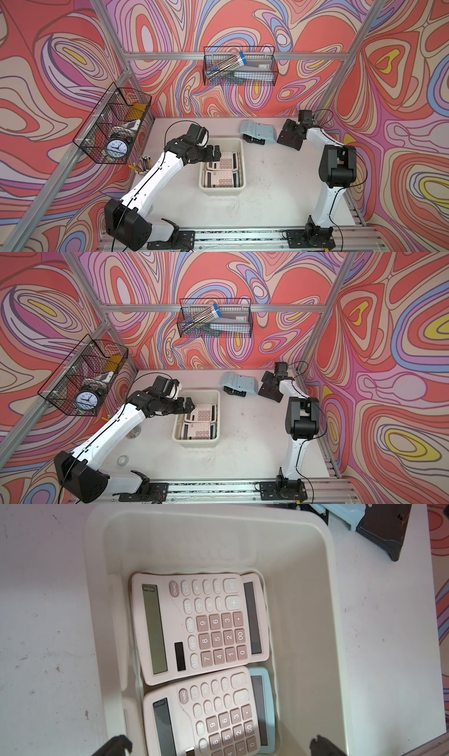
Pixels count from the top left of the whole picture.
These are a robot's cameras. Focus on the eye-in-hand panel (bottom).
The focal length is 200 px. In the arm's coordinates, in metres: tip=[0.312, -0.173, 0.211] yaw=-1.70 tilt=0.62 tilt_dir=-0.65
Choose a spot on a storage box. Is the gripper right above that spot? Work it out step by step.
Storage box: pixel (315, 618)
Going straight down, the gripper lands at: (175, 689)
Gap right in the picture ≈ 0.133 m
Gap up in the picture ≈ 0.076 m
Picture right, in the arm's axes = (cos(yaw), sin(yaw)) = (cos(-1.70), sin(-1.70)) = (-0.129, -0.992)
Picture up, in the arm's axes = (-sin(yaw), cos(yaw)) = (0.992, -0.129)
Move = gap right × picture right + gap up × picture up = 0.133 × (-0.129, -0.992) + 0.076 × (0.992, -0.129) = (0.058, -0.142) m
Target = tip + move = (0.312, -0.173) + (0.058, -0.142) = (0.370, -0.315) m
Length of the move = √(0.058² + (-0.142)²) = 0.153 m
Lined up (within 0.02 m)? 0.153 ≥ 0.02, so no
